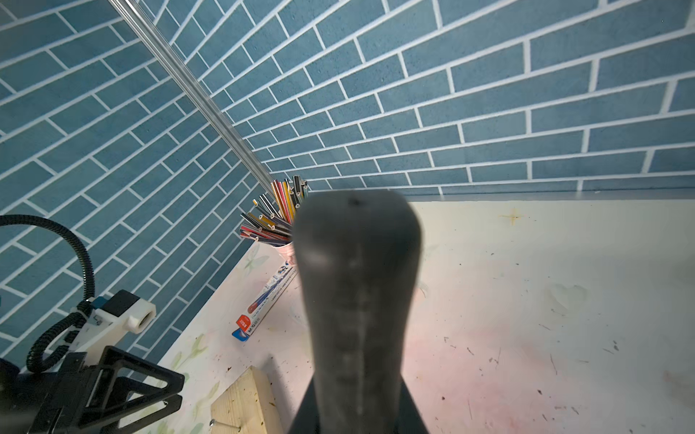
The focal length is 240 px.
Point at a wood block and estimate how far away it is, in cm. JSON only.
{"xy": [244, 407], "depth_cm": 34.4}
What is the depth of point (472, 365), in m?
0.289
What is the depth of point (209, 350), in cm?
51.9
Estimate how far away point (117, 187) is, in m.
0.560
